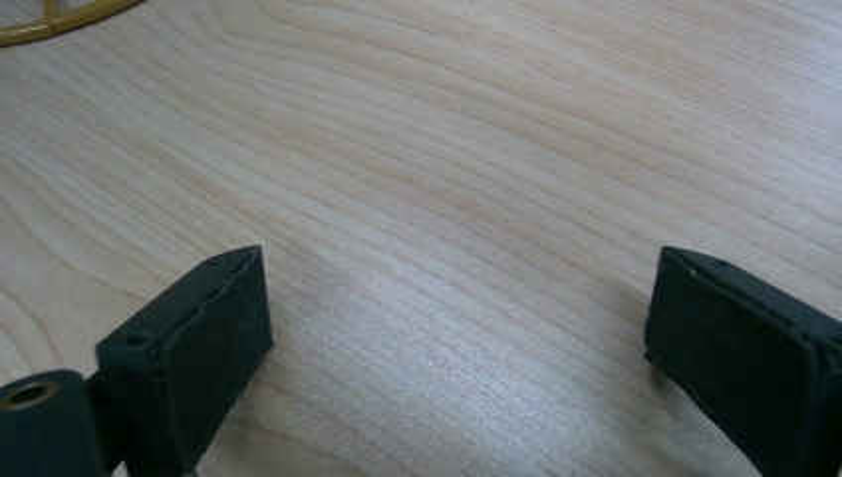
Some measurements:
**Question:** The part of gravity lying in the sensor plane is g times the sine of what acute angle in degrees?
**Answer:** 27

